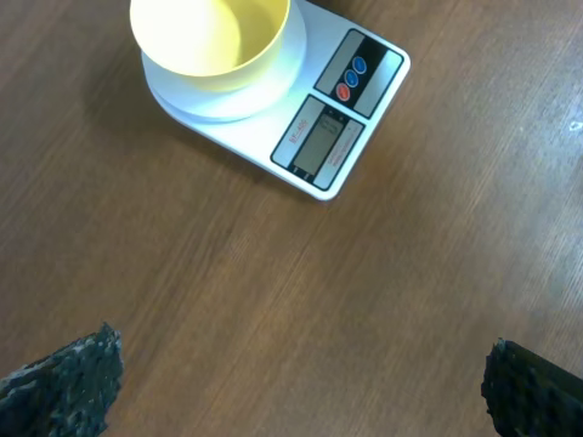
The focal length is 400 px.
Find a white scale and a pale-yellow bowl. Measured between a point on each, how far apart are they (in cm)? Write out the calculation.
White scale: pixel (296, 121), depth ≈ 33.1 cm
Pale-yellow bowl: pixel (209, 38), depth ≈ 33.0 cm
Offset in the image plane ≈ 10.2 cm
Depth offset = 33.1 − 33.0 = 0.1 cm
Straight-line distance = √(offset in the image plane² + depth offset²) = √(10.2² + 0.1²) = 10.2 cm
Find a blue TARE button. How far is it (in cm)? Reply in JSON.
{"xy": [358, 62], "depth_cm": 34.1}
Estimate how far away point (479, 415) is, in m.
0.30
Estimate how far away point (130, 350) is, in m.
0.32
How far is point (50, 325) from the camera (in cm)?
33.1
